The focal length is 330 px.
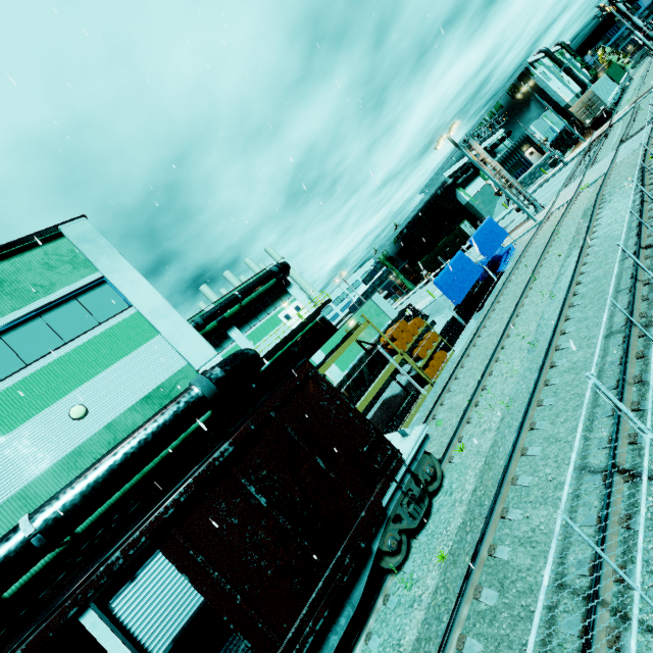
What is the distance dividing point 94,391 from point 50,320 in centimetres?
295

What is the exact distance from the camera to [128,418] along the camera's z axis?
1055cm

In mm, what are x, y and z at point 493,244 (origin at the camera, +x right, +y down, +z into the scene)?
(11544, -5684, 22594)

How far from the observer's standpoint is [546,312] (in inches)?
475

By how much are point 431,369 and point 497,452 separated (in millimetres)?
7799

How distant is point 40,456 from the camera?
935cm

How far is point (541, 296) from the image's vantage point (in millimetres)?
13492

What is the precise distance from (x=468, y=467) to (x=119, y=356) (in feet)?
37.6

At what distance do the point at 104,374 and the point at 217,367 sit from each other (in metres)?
3.78

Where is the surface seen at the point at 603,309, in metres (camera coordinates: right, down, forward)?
(7.81, -0.47, 9.21)

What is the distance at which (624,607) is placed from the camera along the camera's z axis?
398 cm

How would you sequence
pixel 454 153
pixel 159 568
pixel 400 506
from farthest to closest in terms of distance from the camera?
pixel 454 153 → pixel 159 568 → pixel 400 506

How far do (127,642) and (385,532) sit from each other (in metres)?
7.44

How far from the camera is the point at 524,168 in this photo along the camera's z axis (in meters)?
56.0

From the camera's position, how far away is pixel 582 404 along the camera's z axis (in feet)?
23.3

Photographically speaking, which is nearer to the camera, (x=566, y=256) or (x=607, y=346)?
(x=607, y=346)

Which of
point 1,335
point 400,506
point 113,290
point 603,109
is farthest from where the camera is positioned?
point 603,109

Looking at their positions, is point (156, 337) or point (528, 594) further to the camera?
point (156, 337)

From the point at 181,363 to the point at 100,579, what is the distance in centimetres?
754

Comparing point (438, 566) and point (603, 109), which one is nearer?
point (438, 566)

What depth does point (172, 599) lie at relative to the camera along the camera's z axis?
932 cm

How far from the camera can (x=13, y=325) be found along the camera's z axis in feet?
34.6

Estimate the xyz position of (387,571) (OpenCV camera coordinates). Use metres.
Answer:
(1.37, 5.53, 7.35)
